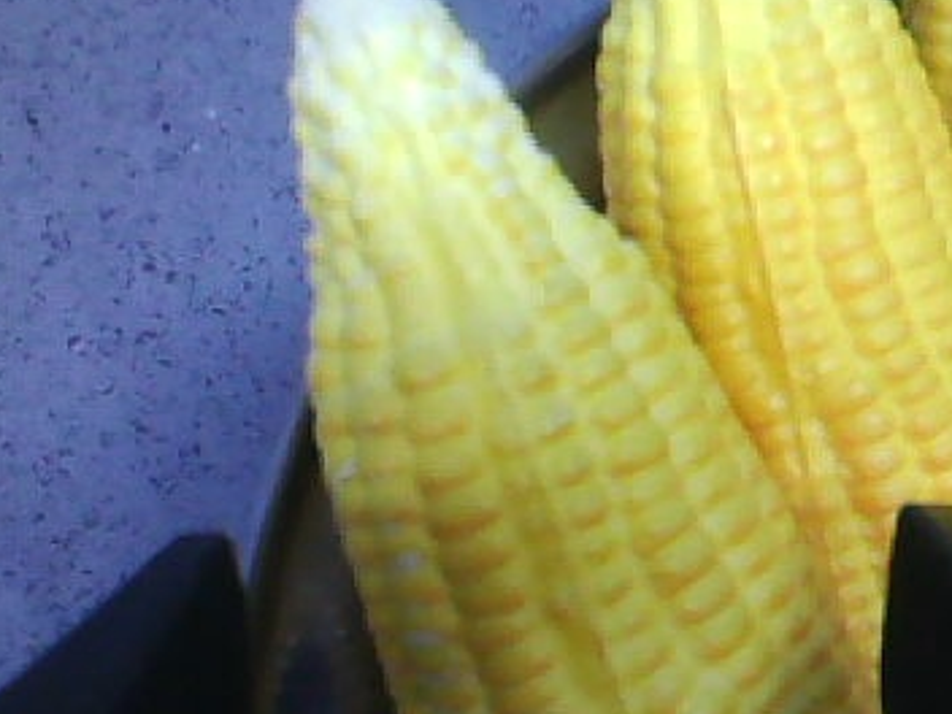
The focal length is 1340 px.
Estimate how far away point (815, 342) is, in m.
0.148
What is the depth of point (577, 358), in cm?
12.2
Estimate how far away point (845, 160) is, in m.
0.147
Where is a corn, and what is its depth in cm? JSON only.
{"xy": [634, 707], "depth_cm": 11.9}
